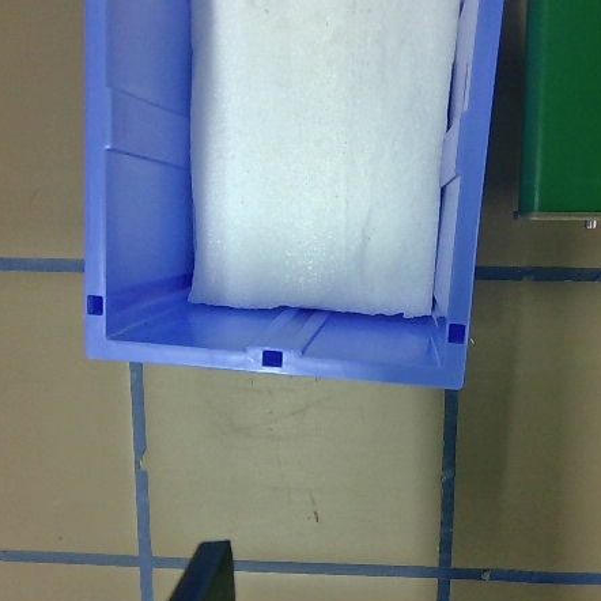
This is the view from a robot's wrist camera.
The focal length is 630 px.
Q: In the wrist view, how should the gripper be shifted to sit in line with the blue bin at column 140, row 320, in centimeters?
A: 14.8 left; 3.9 up
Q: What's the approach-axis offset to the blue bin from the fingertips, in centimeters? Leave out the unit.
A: 20.9
